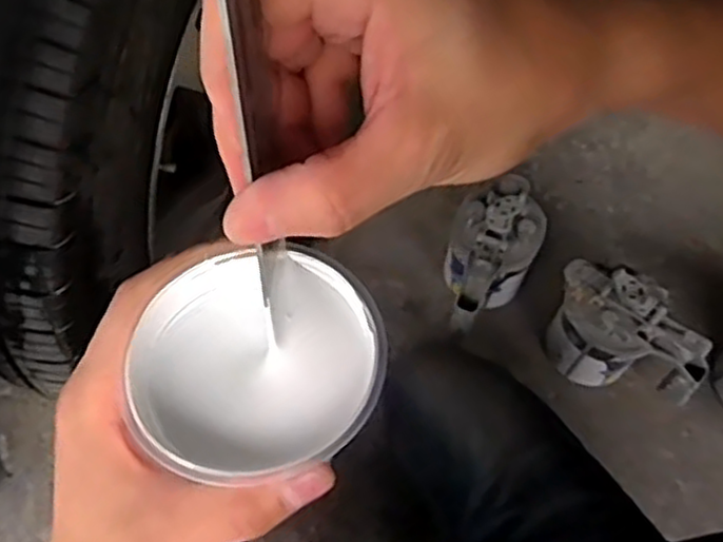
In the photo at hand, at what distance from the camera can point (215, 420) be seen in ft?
0.835

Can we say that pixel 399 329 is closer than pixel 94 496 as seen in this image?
No

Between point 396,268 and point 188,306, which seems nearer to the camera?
point 188,306

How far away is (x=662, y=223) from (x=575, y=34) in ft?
3.023

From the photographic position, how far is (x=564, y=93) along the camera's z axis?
20.7cm

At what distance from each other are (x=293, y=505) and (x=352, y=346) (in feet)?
0.182

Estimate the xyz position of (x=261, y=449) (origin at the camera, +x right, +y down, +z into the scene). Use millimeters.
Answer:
(-33, 59, 249)

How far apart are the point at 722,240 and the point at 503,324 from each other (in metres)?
0.317

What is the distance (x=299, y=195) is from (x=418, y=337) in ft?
2.834

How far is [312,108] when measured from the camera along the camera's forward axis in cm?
23.7

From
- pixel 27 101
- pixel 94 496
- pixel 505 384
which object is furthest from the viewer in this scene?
pixel 505 384

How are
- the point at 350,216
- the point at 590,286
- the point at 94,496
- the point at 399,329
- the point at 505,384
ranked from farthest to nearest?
the point at 399,329 > the point at 590,286 > the point at 505,384 > the point at 94,496 > the point at 350,216

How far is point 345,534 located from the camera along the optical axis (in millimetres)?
919

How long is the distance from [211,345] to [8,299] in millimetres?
315

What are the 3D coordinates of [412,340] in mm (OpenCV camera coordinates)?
(70, 94, 1045)

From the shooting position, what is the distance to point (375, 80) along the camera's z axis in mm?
199

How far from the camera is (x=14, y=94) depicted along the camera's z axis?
43.4cm

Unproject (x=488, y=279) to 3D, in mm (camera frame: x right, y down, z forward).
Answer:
(145, 10, 877)

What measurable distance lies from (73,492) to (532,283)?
897 mm

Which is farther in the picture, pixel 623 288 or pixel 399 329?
pixel 399 329

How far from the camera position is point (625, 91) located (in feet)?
0.703

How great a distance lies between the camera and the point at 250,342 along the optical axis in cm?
26.6

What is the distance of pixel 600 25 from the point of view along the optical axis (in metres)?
0.214
